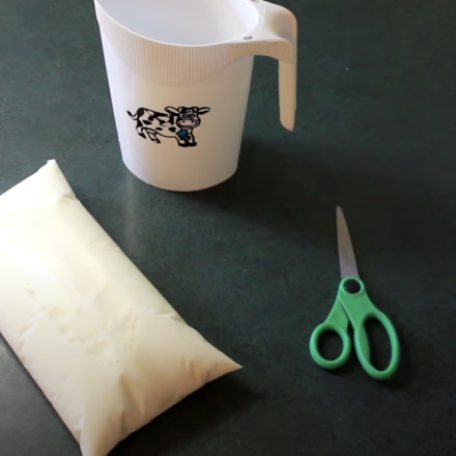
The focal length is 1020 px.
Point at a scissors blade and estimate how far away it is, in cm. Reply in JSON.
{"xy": [345, 247], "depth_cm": 97.3}
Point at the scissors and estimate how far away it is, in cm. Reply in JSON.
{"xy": [351, 314], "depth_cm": 91.9}
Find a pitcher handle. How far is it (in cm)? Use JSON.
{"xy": [278, 49], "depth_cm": 88.0}
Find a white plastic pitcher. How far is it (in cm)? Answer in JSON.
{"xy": [187, 70], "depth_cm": 87.8}
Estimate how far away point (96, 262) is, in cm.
90.9
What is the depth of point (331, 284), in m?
0.953
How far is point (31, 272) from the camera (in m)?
0.898
